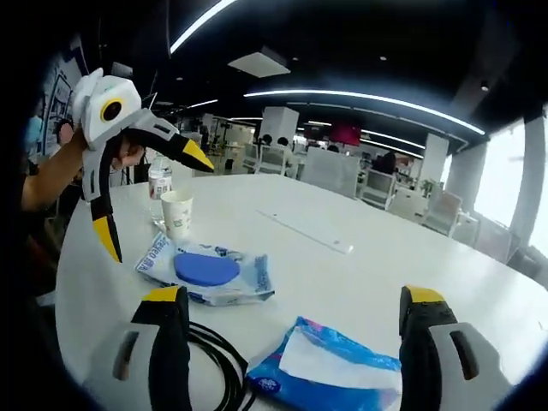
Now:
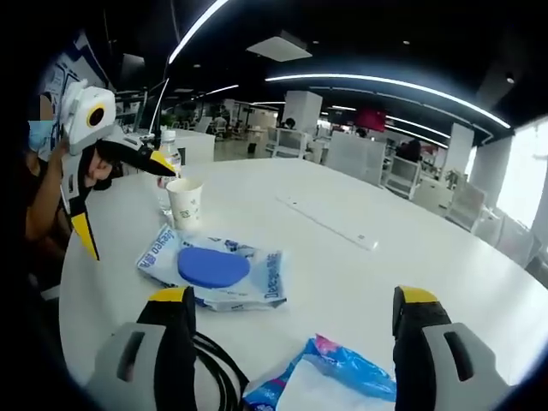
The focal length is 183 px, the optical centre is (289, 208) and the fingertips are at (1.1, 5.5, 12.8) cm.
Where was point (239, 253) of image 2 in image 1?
[229, 258]
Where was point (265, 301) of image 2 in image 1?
[256, 294]
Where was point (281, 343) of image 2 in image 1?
[272, 329]
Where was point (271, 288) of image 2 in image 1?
[260, 284]
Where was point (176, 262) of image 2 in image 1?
[173, 265]
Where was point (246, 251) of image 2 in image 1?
[234, 255]
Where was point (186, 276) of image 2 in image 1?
[183, 277]
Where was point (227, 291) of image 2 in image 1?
[222, 288]
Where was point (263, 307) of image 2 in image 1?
[254, 301]
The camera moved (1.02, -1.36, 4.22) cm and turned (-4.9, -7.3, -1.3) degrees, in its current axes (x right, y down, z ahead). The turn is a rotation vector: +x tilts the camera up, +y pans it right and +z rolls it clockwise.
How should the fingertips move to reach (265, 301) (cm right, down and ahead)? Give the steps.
Match in image 1: (256, 294)
Lens distortion: small
Without the rotation = (256, 294) rotated by (4.9, 7.3, 1.3) degrees = (279, 274)
Disparity in y = 274 - 301 = -27 px
Pixels from centre = 274 - 208 = 66 px
Depth = (focal length · move down - pixels from centre · move ahead) / disparity = (183 · (-1.36) - 66 · 4.22) / (-27) = (-248.88 - 278.52) / (-27) = -527.4 / (-27) = 19.5 cm
Right of the camera ≈ -2.9 cm
Down from the camera ≈ 11.0 cm
Offset = (right, down, depth) - fingertips = (-2.9, 11.0, 19.5) - (1.1, 5.5, 12.8) = (-4.0, 5.5, 6.7) cm
Between the fingers? no
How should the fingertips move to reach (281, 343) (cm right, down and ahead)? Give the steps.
Match in image 1: (272, 329)
Lens distortion: too large to triangulate
Depth ≈ 15.9 cm
Right of the camera ≈ -0.9 cm
Down from the camera ≈ 14.7 cm
Offset = (right, down, depth) - fingertips = (-0.9, 14.7, 15.9) - (1.1, 5.5, 12.8) = (-2.0, 9.2, 3.1) cm
Between the fingers? no
